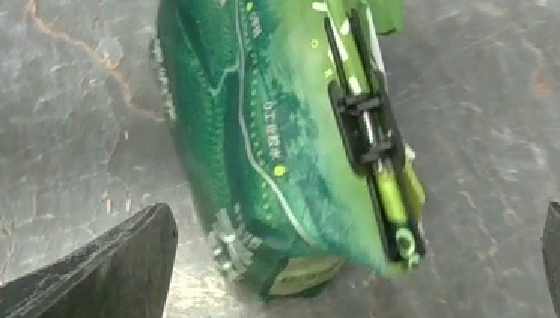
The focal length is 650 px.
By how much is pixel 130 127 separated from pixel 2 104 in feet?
0.297

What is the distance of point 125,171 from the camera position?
0.454 meters

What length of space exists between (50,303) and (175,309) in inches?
12.91

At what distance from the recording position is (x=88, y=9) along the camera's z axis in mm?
508

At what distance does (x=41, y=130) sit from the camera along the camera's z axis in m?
0.469

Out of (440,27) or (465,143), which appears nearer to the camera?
(465,143)

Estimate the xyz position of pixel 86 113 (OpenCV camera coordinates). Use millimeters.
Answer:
(-132, -32, 473)

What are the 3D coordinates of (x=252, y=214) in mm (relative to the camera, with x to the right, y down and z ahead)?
(-12, 26, 311)

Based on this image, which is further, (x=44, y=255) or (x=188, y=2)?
(x=44, y=255)

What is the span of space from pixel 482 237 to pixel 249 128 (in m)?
0.200

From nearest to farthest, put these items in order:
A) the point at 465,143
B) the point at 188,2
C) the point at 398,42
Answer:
the point at 188,2 → the point at 465,143 → the point at 398,42

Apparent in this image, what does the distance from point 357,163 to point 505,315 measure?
0.735 ft

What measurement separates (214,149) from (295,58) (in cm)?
7.9

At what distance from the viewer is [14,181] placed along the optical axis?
1.488ft

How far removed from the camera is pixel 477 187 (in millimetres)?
439

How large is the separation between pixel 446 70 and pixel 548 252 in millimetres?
355

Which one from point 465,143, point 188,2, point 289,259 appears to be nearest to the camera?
point 289,259

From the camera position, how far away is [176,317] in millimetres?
414

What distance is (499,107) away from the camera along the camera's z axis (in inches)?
18.25

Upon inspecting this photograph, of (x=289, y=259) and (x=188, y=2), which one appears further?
(x=188, y=2)

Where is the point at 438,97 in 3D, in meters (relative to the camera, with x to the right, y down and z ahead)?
(0.118, -0.046, 0.469)

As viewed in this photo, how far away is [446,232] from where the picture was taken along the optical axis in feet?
1.402

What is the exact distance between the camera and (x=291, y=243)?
30.0 centimetres
